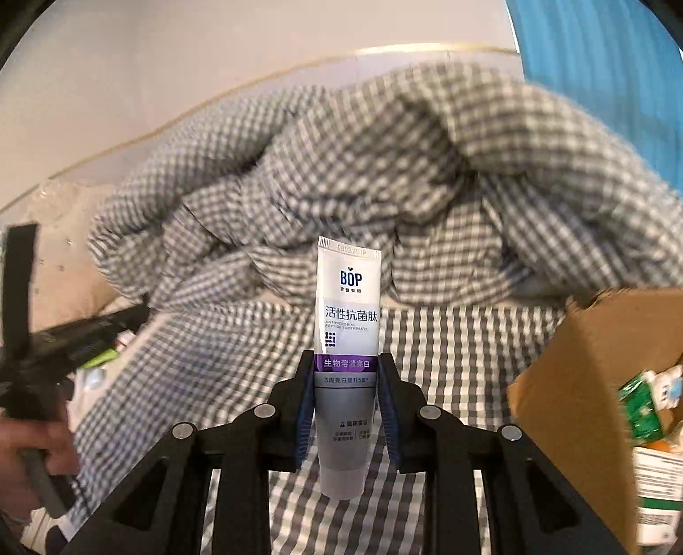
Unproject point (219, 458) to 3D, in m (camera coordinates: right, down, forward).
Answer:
(-0.035, 0.050, 0.059)

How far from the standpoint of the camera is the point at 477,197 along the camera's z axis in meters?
0.339

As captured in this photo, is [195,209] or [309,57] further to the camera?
[309,57]

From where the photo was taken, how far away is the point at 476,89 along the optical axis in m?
0.213

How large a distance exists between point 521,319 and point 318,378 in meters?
0.337

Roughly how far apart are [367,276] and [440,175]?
0.281 m

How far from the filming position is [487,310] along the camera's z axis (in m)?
0.349

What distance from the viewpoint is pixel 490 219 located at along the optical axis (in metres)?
0.325

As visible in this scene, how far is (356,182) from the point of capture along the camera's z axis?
1.186ft

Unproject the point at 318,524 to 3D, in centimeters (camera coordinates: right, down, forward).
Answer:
(-2.3, 22.4, 17.4)

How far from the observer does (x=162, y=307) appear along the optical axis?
54.0cm

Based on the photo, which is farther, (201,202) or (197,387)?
(201,202)

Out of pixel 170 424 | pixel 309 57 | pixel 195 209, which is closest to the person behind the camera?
pixel 170 424

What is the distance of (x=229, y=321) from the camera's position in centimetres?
47.8

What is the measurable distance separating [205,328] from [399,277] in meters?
0.368

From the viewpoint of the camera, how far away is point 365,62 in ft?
3.004

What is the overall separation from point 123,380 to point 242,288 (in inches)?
11.96

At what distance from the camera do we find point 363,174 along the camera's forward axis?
354mm

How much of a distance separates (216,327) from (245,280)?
4.15 inches

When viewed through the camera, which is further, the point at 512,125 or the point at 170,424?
the point at 170,424

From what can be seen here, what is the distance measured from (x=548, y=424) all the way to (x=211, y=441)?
0.669 ft

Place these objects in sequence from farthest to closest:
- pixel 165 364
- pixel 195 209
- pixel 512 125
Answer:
1. pixel 195 209
2. pixel 165 364
3. pixel 512 125

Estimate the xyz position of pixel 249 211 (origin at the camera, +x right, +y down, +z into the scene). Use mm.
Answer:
(-164, -118, 464)
